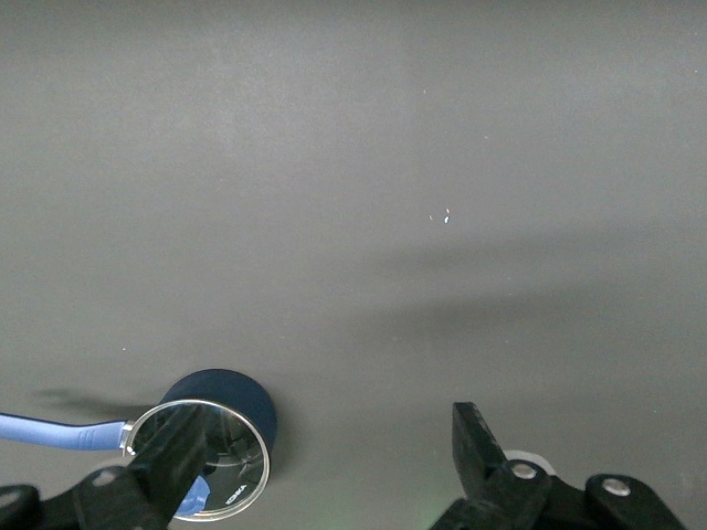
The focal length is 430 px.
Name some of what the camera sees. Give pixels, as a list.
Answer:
- glass lid (220, 410)

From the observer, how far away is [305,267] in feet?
1.745

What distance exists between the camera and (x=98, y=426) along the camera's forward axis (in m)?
0.505

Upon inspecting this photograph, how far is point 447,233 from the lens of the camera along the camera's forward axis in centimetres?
52.2

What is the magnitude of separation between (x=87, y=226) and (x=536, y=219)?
1.789 ft

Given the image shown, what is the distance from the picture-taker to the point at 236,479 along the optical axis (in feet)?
1.772

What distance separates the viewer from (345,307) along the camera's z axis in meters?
0.546

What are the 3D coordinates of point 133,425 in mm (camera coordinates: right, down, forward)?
(-257, 180, 488)

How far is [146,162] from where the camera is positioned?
19.58 inches

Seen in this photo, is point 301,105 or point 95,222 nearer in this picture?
point 301,105

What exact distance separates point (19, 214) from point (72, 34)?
8.61 inches

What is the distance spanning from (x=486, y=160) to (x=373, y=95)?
5.93 inches

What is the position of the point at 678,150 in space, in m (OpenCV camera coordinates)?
(0.378, -0.140, 0.498)

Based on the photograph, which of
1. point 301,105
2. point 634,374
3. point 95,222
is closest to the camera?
point 301,105

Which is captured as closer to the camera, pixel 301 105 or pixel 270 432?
pixel 301 105

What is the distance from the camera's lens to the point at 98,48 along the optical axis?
465mm

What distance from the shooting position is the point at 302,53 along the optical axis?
0.468 m

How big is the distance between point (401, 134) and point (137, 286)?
37.5cm
